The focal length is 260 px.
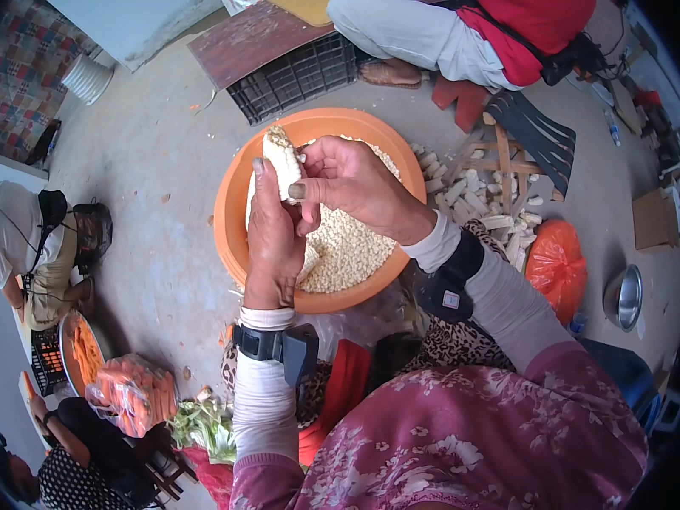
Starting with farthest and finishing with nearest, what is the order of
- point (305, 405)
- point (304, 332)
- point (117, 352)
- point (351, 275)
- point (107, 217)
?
point (107, 217), point (117, 352), point (351, 275), point (305, 405), point (304, 332)

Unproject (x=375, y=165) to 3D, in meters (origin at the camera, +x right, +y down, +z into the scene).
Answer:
(0.032, -0.079, 0.222)

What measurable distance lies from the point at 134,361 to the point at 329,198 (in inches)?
38.38

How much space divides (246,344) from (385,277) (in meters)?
0.429

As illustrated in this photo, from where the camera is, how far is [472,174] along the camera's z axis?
676mm

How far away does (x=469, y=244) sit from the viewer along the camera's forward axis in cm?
23.7

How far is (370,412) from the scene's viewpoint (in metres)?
0.280

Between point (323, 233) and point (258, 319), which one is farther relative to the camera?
point (323, 233)

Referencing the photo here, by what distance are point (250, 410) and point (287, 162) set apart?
276mm

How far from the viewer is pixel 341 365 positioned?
0.452m

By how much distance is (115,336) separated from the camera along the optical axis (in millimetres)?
783

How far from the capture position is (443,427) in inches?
7.59

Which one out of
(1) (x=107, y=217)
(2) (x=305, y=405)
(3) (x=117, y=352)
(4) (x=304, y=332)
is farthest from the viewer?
(1) (x=107, y=217)

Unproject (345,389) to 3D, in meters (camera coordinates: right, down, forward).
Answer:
(0.012, 0.225, 0.397)

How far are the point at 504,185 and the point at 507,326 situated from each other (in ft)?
1.622

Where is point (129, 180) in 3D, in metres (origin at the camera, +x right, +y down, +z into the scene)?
(-0.942, -0.336, 0.854)

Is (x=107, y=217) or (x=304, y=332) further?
(x=107, y=217)

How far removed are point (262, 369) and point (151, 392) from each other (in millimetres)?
739

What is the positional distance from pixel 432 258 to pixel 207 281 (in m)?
0.760

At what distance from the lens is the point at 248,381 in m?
0.257

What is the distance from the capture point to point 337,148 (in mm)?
229

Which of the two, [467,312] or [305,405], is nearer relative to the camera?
[467,312]

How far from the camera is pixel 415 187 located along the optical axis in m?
0.566
